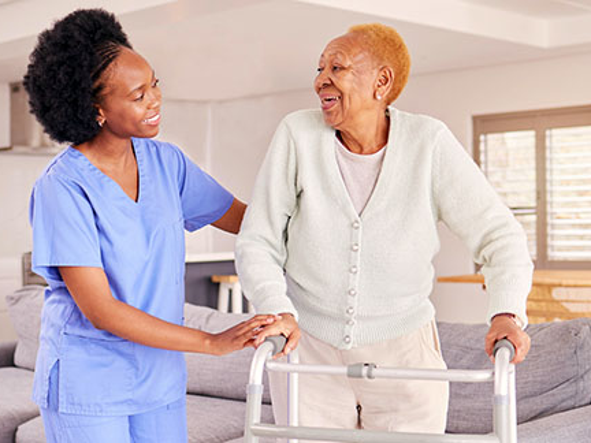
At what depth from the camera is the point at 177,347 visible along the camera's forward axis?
1569 mm

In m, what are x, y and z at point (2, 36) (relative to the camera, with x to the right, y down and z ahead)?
(-1.75, -1.11, 5.82)

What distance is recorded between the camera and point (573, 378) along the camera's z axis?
8.16ft

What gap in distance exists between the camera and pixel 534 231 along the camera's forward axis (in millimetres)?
8014

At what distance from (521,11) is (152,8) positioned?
285 centimetres

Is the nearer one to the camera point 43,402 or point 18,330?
point 43,402

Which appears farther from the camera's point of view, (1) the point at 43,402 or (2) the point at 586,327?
(2) the point at 586,327

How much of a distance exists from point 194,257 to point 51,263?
5434 millimetres

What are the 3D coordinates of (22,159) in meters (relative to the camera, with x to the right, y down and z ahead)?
(-2.46, -0.56, 8.78)

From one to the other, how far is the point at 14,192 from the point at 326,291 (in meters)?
7.54

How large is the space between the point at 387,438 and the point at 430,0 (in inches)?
196

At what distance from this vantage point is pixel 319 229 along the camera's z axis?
1636mm

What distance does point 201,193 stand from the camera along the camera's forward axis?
181 cm

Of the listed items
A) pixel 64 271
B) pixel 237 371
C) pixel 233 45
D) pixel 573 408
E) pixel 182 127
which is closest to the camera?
pixel 64 271

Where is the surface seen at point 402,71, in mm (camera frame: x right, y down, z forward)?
(183, -255, 1671)

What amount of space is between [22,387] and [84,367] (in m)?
2.31

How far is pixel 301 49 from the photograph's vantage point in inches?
285

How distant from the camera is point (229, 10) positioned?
18.7ft

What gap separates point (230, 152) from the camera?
1024 cm

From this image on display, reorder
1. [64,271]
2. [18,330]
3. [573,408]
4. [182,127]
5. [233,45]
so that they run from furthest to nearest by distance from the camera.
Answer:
[182,127]
[233,45]
[18,330]
[573,408]
[64,271]

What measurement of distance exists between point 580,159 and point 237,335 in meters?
6.65

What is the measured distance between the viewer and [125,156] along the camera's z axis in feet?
5.45

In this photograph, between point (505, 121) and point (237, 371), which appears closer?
point (237, 371)
